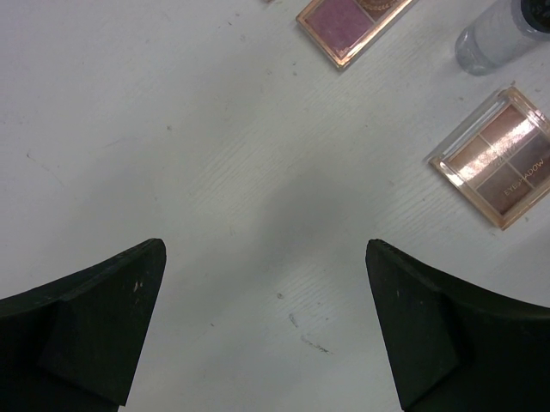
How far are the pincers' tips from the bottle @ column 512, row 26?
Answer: 6.2 inches
